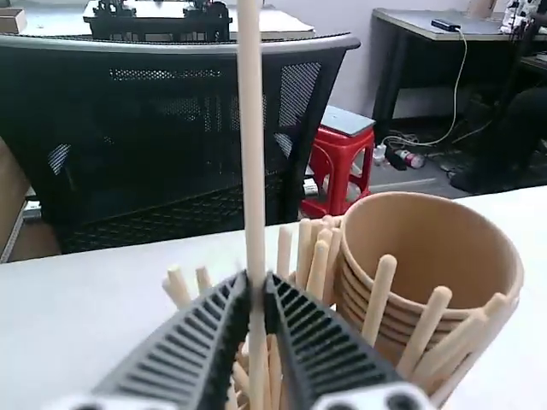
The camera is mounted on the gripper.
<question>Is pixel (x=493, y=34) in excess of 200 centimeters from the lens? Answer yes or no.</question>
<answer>no</answer>
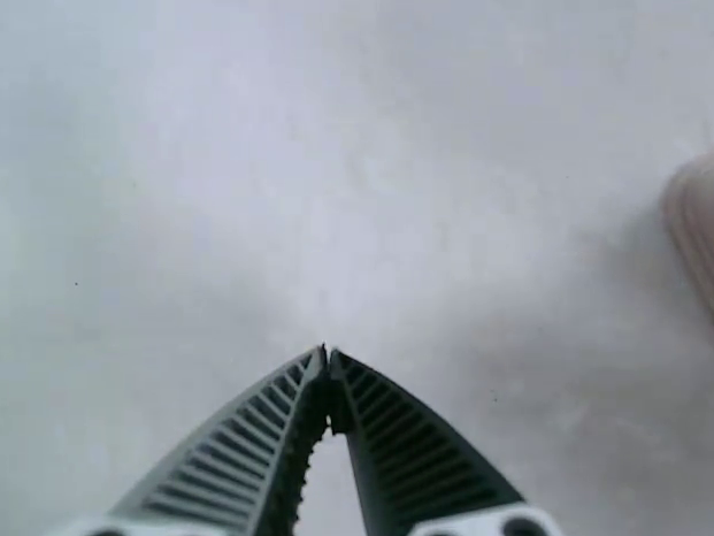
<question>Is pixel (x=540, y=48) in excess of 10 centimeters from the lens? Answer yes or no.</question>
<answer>yes</answer>
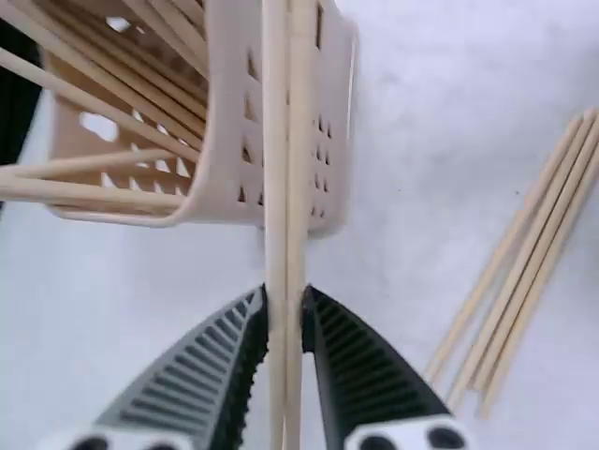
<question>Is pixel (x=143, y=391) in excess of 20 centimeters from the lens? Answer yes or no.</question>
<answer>no</answer>
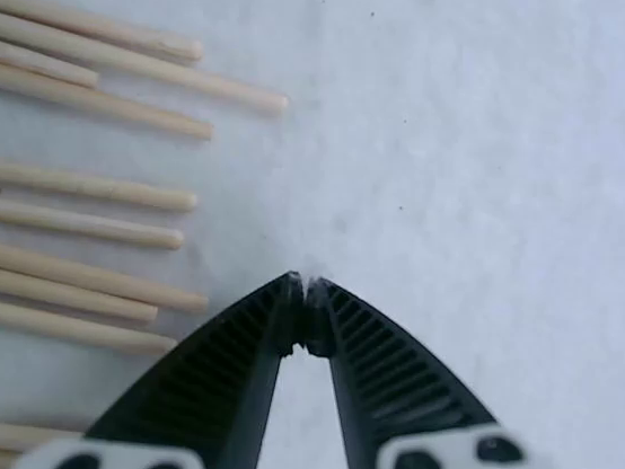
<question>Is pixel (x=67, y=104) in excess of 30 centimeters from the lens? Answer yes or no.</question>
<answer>no</answer>
